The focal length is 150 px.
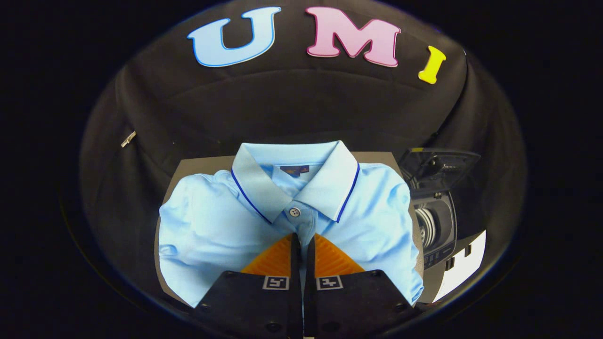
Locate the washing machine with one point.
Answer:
(435, 221)

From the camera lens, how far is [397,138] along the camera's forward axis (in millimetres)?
793

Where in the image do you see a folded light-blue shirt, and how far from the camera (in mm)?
[212,226], 147 mm

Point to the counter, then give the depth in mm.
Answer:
[198,165], 242 mm

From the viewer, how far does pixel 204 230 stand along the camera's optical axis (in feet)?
0.466

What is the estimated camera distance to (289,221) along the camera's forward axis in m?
0.156

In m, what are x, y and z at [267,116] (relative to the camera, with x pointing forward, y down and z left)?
(0.609, -0.294, 0.159)

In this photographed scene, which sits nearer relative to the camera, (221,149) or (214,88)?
(214,88)

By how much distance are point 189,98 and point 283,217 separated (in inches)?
26.63

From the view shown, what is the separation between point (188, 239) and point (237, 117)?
2.010ft

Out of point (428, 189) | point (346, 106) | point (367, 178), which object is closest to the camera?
point (367, 178)

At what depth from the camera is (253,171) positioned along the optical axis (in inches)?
7.22

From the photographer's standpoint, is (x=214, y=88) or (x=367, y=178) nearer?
(x=367, y=178)

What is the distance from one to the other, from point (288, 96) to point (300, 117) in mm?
131

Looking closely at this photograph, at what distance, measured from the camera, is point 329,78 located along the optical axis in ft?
1.557

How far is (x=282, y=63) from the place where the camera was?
15.73 inches

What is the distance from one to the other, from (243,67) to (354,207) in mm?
595

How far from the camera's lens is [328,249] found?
11.1 centimetres

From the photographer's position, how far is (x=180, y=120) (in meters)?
0.505

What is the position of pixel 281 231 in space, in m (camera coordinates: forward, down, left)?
(0.151, 0.067, 0.024)
